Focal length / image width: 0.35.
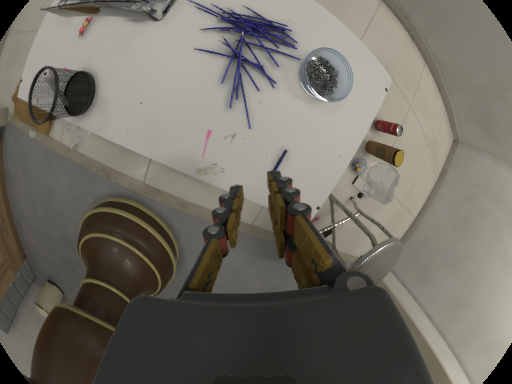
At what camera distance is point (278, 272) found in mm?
1056

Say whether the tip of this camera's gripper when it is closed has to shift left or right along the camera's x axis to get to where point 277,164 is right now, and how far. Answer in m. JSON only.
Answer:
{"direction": "right", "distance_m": 0.036}

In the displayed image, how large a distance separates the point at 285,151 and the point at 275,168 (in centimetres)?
3.3

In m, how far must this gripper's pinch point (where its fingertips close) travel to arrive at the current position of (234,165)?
0.135

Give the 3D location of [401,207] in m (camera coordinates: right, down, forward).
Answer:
(1.149, 0.122, 1.083)

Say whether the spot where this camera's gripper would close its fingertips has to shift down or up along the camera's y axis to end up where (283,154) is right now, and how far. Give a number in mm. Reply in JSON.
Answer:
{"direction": "up", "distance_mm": 70}

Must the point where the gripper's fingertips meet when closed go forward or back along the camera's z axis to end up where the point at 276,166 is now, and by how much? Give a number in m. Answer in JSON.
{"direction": "forward", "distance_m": 0.129}

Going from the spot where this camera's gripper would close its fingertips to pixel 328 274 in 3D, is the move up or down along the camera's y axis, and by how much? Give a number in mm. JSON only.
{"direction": "down", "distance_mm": 25}

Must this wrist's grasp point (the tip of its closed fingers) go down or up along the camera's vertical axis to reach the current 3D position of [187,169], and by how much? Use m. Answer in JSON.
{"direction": "up", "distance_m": 0.044}

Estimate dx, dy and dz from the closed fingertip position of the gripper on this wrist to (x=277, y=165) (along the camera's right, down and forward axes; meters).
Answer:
(0.036, -0.052, 0.128)

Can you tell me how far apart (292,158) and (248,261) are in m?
0.799

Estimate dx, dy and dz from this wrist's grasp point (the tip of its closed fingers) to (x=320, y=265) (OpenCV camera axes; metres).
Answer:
(0.026, 0.022, -0.104)

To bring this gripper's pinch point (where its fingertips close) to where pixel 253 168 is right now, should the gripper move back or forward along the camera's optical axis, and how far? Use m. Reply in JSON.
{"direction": "forward", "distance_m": 0.129}

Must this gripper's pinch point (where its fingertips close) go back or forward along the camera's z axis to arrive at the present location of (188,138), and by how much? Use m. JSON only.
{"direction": "forward", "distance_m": 0.085}

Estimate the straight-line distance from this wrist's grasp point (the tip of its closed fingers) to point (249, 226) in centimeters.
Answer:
69.5

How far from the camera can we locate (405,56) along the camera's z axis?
1.868ft

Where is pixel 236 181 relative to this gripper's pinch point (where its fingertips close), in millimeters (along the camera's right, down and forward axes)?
(-33, -26, 133)

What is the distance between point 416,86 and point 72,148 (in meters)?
1.918

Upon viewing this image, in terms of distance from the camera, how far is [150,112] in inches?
8.75

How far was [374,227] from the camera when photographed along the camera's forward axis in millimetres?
1087
